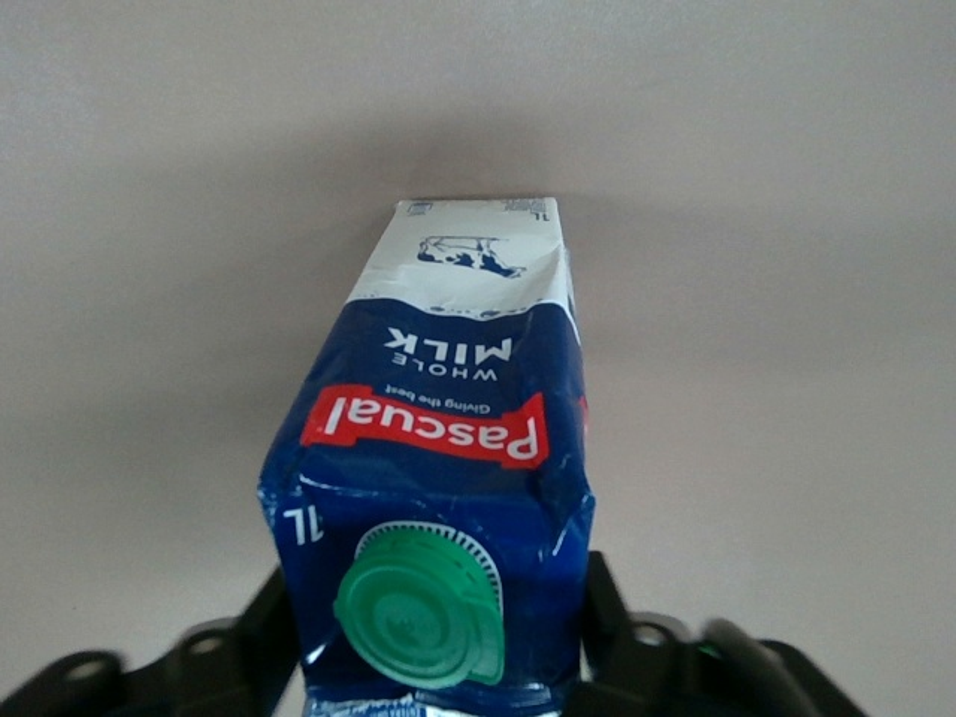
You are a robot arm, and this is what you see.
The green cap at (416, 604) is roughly 0.033 m across.
